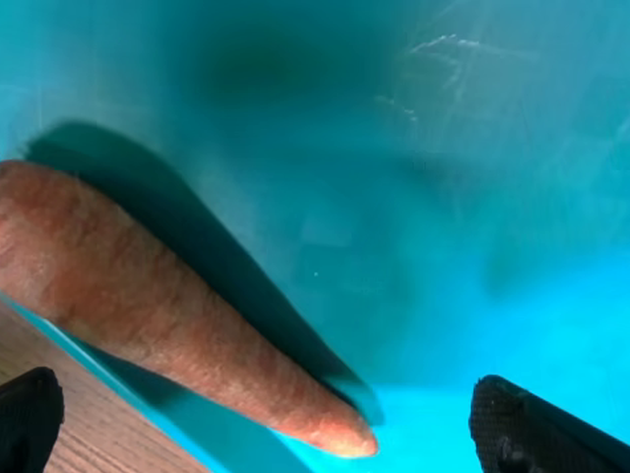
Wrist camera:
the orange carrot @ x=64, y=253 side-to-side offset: Left: 0.04m.
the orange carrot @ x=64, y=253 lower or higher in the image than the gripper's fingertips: Higher.
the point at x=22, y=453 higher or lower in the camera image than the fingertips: Lower.
